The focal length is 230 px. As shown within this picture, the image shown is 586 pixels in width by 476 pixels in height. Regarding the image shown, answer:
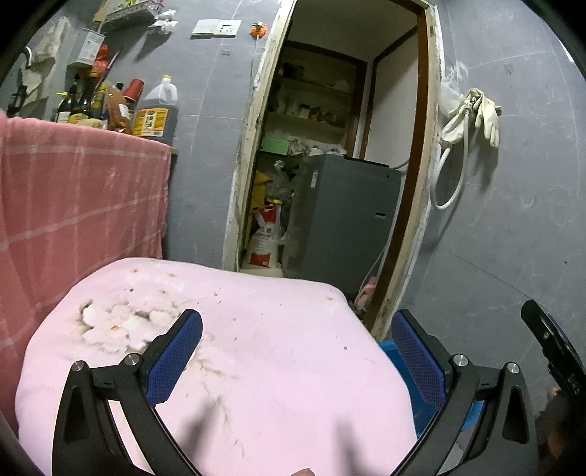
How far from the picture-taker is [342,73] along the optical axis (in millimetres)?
1690

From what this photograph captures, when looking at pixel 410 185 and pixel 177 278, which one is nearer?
pixel 177 278

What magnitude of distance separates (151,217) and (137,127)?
12.08 inches

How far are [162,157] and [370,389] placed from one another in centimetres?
67.4

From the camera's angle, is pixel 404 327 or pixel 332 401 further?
pixel 332 401

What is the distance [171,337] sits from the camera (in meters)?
0.082

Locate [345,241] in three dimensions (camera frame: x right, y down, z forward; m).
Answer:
(0.281, -0.030, 1.219)

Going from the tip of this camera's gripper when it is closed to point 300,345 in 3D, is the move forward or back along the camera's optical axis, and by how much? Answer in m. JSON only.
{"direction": "forward", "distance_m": 0.120}

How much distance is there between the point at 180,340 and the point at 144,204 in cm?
52.3

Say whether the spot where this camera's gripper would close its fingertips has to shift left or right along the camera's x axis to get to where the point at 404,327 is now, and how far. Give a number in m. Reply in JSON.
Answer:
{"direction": "right", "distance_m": 0.054}

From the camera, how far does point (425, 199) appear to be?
0.807 meters

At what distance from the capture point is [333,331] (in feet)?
0.937

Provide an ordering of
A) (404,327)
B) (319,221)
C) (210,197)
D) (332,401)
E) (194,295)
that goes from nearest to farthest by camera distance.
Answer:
(404,327) < (332,401) < (194,295) < (210,197) < (319,221)

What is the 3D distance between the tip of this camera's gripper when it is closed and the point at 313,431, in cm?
12.1

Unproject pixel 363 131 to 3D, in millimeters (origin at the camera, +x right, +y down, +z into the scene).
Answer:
(623, -1035, 1769)

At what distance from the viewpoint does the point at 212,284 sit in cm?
35.9

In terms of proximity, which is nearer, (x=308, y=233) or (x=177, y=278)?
(x=177, y=278)

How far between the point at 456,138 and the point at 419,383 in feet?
2.917

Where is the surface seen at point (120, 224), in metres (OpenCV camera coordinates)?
(-0.368, -0.047, 0.371)

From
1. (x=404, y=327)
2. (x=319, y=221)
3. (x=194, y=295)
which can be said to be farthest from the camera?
(x=319, y=221)

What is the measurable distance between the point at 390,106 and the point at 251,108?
127.3cm

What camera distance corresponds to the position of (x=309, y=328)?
0.938 ft

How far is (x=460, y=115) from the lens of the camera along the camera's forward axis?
0.567 meters

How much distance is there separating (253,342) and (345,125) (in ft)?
6.960

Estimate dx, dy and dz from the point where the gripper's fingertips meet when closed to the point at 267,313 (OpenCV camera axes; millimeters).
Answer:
(-38, 61, 181)

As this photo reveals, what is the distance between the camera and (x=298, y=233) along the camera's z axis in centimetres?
136.7

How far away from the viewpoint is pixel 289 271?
58.65 inches
